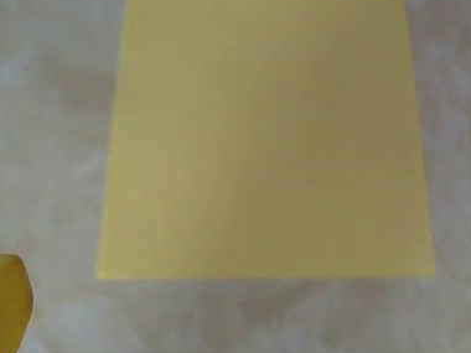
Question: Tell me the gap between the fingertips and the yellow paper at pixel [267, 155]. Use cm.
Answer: Roughly 18.2 cm

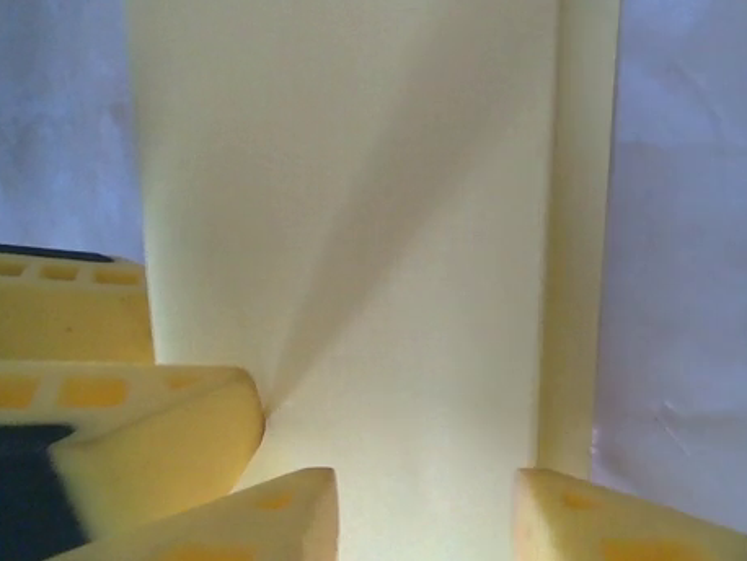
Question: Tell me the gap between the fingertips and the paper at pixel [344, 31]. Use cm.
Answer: Roughly 7.3 cm

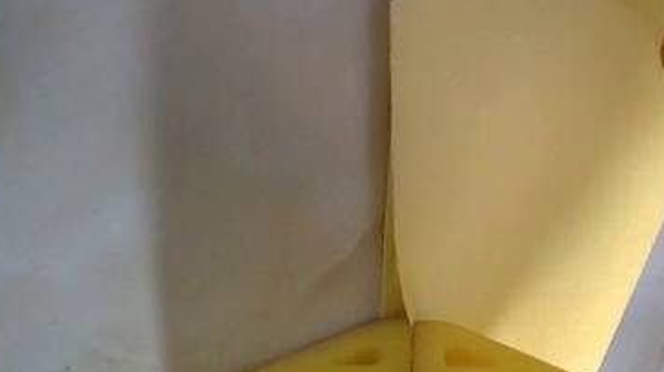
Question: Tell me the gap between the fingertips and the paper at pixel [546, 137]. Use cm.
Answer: Roughly 3.4 cm

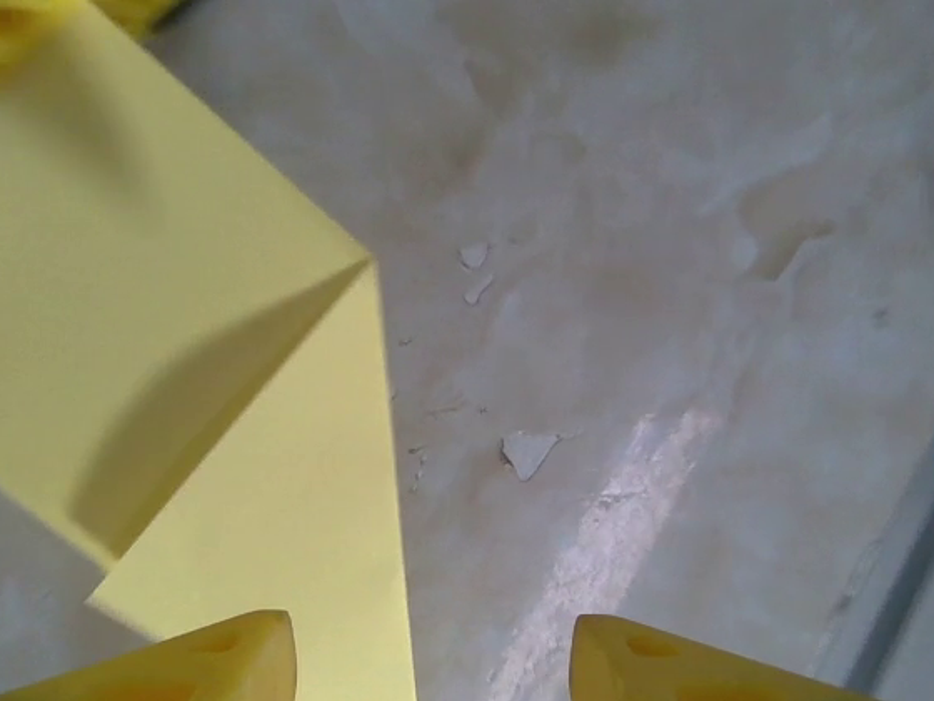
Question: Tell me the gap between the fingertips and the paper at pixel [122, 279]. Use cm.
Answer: Roughly 8.7 cm

